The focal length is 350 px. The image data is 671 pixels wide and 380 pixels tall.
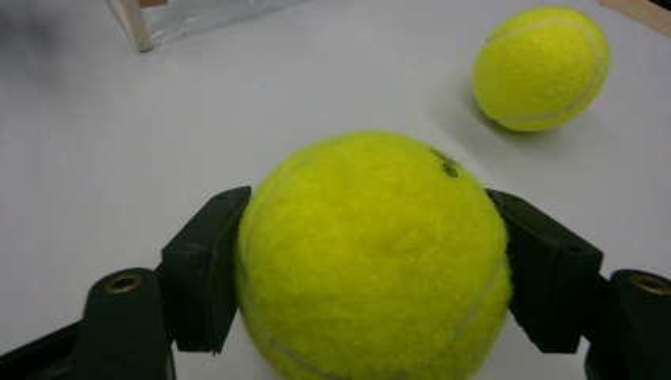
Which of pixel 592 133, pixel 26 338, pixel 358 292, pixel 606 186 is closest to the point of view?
pixel 358 292

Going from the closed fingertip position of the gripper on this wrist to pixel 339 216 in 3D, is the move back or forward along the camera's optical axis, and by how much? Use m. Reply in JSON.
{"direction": "back", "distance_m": 0.045}

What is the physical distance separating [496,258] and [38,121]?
25.5 centimetres

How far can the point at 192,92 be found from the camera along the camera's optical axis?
0.725 ft

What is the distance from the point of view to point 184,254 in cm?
6.6

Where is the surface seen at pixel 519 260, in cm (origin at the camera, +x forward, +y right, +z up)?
(7.8, 4.2, -1.6)

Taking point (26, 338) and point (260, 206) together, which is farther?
point (26, 338)

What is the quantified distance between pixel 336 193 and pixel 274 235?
15 mm

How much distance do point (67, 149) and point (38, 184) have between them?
0.024 m

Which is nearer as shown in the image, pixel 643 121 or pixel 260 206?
pixel 260 206

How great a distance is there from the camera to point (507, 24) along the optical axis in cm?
18.5

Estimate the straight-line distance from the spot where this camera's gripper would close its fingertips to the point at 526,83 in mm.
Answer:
123

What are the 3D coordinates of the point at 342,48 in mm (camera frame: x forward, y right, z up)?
(251, 6, 103)

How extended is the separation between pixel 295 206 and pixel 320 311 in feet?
0.069

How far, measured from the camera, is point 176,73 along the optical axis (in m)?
0.230

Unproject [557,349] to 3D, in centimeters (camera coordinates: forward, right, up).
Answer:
(7.2, 4.7, -3.4)

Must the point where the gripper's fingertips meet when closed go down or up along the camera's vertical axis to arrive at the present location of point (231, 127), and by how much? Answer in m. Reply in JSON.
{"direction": "up", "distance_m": 0.044}

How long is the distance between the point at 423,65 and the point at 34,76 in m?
0.261

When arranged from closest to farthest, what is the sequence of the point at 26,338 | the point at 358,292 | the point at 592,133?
the point at 358,292 → the point at 26,338 → the point at 592,133

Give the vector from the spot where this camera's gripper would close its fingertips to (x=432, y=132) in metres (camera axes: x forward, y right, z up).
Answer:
(0.098, 0.051, 0.042)

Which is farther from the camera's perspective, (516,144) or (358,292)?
(516,144)

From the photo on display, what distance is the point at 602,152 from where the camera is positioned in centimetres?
20.6

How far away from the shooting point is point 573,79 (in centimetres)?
16.6

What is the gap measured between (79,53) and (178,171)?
0.446ft

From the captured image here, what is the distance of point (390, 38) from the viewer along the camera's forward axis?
0.852ft

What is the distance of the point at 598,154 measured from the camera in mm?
206

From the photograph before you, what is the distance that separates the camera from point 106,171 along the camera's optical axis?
18.6 cm
